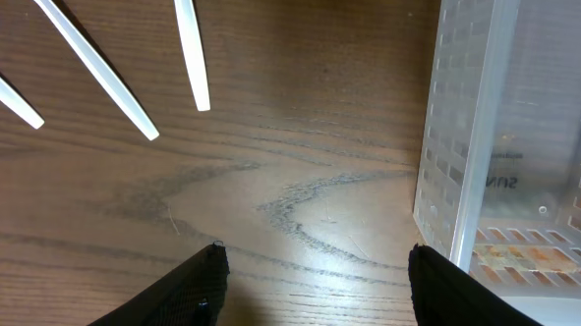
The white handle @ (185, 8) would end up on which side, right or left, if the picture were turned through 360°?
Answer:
left
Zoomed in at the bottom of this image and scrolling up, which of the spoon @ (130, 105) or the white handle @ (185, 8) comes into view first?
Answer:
the spoon
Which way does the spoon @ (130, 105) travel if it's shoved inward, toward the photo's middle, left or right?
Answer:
right
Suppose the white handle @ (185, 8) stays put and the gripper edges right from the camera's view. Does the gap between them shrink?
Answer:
no
